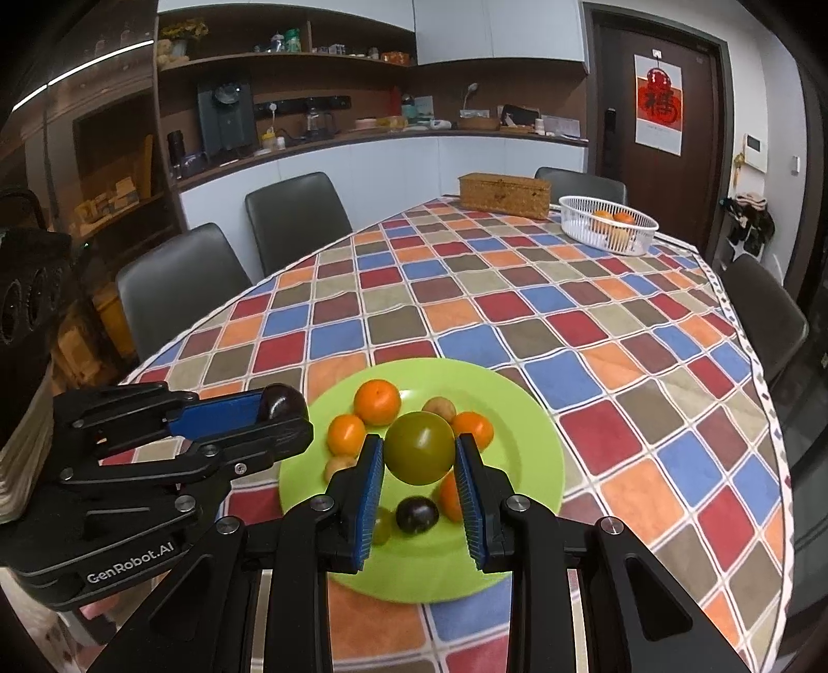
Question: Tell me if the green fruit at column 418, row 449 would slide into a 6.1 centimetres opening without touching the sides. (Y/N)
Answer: Y

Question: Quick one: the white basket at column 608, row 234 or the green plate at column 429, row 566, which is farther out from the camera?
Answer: The white basket

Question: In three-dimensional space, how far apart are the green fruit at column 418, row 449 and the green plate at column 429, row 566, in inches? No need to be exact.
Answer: 5 inches

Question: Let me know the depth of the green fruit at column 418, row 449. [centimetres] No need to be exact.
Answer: 11 centimetres

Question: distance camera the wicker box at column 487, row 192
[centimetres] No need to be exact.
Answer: 78 centimetres

